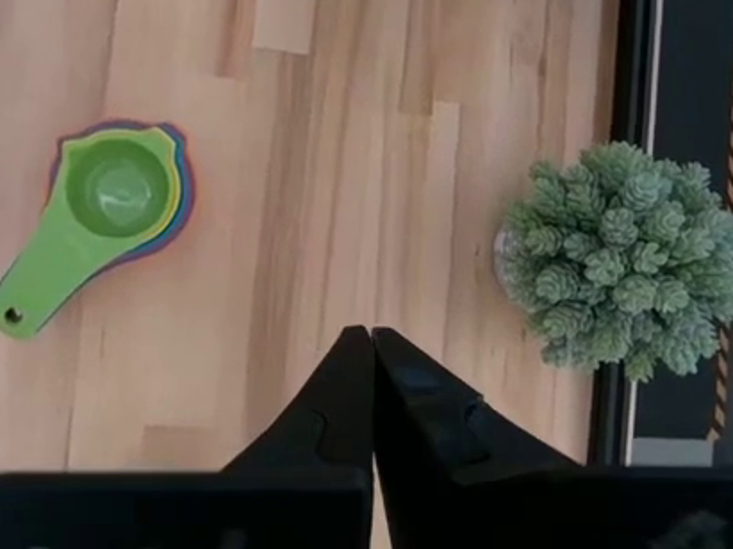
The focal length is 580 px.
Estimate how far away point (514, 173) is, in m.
0.450
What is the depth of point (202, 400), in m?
0.397
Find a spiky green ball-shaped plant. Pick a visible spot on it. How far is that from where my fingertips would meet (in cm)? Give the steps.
Where the fingertips would meet: pixel (372, 348), depth ≈ 10.9 cm
Spiky green ball-shaped plant: pixel (621, 271), depth ≈ 31.9 cm
Ahead = object depth − fingertip depth = 31.9 − 10.9 = 21.0 cm
Right of the fingertips ≈ 15.8 cm
Down from the fingertips ≈ -0.6 cm
Distance = √(ahead² + right² + down²) = √(21.0² + 15.8² + (-0.6)²) = 26.3 cm
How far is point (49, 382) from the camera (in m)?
0.376
